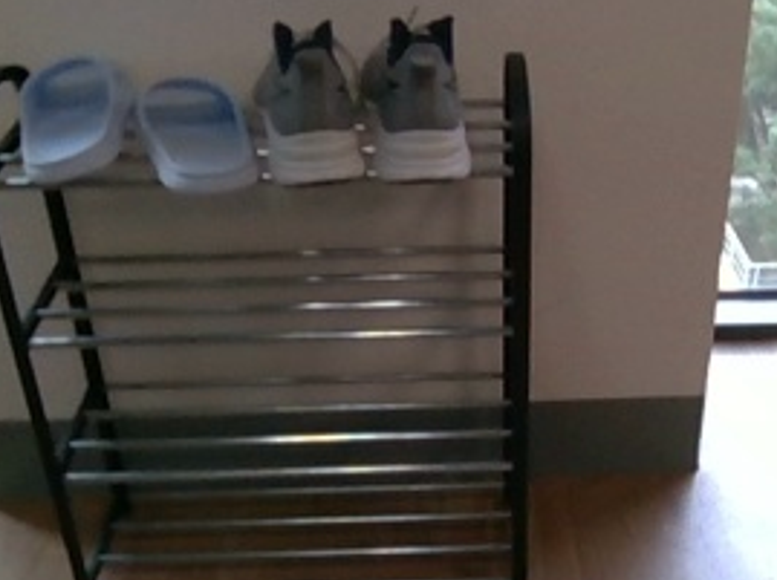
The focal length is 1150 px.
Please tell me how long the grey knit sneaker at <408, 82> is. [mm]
Based on the photo, the length of the grey knit sneaker at <408, 82> is estimated at 149 millimetres.
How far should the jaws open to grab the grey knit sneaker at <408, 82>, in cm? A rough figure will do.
The width of the grey knit sneaker at <408, 82> is 8 centimetres.
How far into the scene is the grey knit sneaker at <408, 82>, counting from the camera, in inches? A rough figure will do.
The camera is separated from the grey knit sneaker at <408, 82> by 40 inches.
